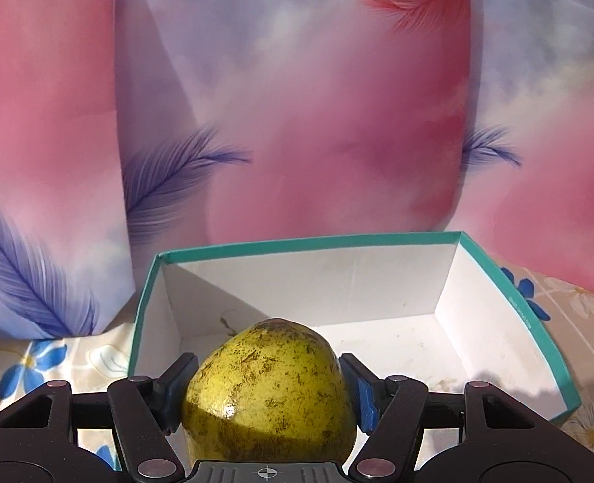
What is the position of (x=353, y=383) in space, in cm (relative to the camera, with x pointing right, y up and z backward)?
(1.9, -4.6, -11.3)

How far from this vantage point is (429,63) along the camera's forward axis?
360mm

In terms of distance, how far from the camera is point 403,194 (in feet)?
1.46

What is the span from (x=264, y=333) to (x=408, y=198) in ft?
1.25

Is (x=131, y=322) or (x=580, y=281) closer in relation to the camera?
(x=131, y=322)

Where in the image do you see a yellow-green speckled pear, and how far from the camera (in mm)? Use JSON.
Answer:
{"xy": [270, 390], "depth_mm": 95}

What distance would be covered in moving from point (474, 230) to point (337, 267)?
266 millimetres

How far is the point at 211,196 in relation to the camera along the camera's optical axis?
378 millimetres

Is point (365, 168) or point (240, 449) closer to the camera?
point (240, 449)

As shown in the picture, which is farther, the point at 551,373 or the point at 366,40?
the point at 366,40

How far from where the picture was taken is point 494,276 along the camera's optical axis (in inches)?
11.47

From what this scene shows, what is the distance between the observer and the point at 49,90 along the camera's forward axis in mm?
251

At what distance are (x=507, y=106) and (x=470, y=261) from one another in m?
0.23

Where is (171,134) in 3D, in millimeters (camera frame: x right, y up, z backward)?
(-118, 104, -334)

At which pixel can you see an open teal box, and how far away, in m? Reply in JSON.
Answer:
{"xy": [558, 365], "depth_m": 0.205}

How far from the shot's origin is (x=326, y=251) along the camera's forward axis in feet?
1.08

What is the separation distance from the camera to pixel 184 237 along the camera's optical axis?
384 millimetres

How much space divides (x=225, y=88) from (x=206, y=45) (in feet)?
0.15

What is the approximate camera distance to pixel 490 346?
0.29m
